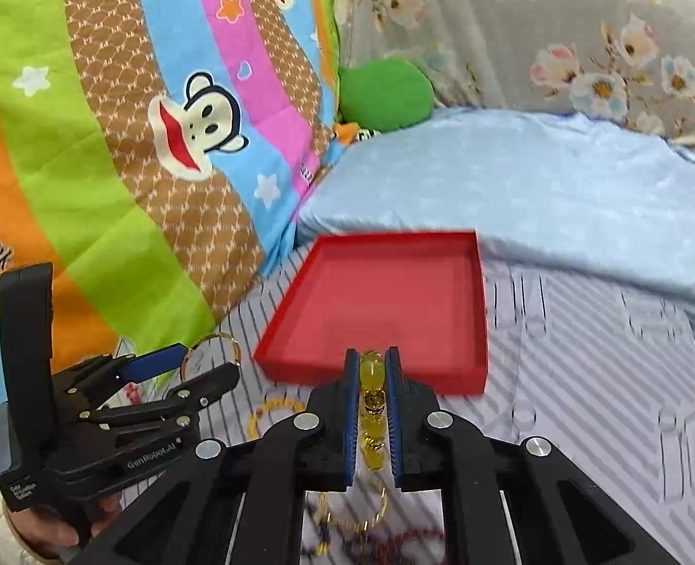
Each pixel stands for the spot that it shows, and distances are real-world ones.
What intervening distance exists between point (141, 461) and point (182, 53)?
599 millimetres

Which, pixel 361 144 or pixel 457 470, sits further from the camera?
pixel 361 144

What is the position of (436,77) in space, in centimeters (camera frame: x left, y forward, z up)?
(-30.9, 95.1, 74.5)

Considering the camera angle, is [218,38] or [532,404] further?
[218,38]

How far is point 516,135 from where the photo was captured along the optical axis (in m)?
0.750

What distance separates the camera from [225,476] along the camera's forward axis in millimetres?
64

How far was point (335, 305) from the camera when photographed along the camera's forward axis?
0.432 meters

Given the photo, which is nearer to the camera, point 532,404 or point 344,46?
point 532,404

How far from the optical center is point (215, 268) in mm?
457

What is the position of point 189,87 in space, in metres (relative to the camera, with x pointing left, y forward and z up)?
(0.283, 0.430, 0.336)

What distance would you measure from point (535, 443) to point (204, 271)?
1.552 ft

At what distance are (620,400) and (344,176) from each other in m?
0.664

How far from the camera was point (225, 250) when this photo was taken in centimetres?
46.8

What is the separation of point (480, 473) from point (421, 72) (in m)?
1.226

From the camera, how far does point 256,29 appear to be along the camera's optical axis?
0.506 m

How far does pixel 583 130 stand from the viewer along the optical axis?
711 millimetres

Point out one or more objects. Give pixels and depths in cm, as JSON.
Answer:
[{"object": "red tray", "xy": [379, 312], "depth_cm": 40.6}]

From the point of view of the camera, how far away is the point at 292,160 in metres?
0.592
